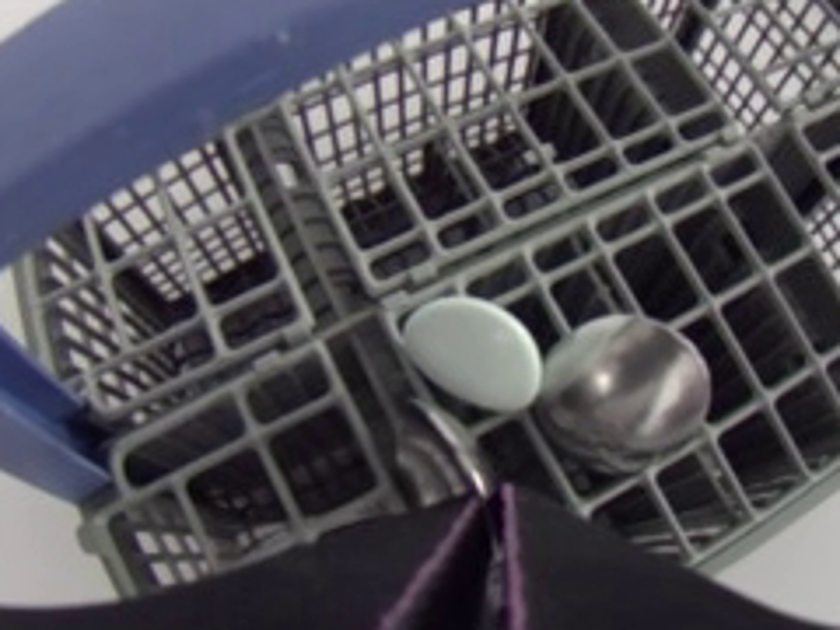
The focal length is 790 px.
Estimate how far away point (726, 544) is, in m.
0.137
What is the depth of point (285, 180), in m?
0.156
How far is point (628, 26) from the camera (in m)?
0.179
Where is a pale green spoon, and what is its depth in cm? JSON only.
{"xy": [470, 355], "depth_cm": 12.6}
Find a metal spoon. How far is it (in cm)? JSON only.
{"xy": [628, 383], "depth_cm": 12.8}
